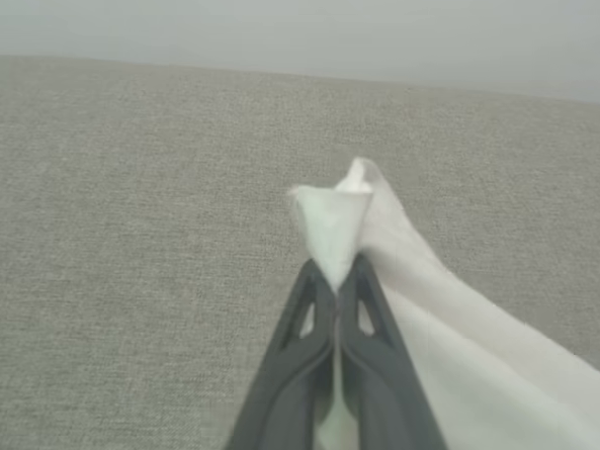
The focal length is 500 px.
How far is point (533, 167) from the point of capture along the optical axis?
303mm

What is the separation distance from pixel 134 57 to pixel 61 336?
1.533ft

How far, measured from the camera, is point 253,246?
24.6 cm

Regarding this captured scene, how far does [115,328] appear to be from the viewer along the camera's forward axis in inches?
8.31

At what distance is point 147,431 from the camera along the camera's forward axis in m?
0.180

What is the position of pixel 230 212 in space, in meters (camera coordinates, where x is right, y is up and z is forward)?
(-0.036, 0.006, 0.264)

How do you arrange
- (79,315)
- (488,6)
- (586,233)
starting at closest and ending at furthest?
(79,315)
(586,233)
(488,6)

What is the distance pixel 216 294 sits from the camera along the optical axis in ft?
0.734

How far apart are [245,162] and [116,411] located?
158mm

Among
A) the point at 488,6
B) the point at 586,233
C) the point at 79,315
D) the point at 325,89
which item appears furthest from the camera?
the point at 488,6

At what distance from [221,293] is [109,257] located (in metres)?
0.057

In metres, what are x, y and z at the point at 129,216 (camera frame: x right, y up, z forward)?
(-0.085, 0.004, 0.260)

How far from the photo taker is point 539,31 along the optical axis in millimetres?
536

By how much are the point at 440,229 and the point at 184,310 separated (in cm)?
13.3

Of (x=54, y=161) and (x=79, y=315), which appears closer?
(x=79, y=315)

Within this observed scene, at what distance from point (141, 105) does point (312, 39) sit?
277 mm

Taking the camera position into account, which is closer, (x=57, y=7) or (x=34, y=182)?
(x=34, y=182)

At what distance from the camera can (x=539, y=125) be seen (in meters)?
0.348

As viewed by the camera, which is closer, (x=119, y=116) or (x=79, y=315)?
(x=79, y=315)

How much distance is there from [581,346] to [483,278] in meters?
0.052

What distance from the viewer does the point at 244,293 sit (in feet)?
0.735

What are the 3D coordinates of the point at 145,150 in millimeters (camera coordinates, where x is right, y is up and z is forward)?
(-90, 44, 306)

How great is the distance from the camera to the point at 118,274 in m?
0.231
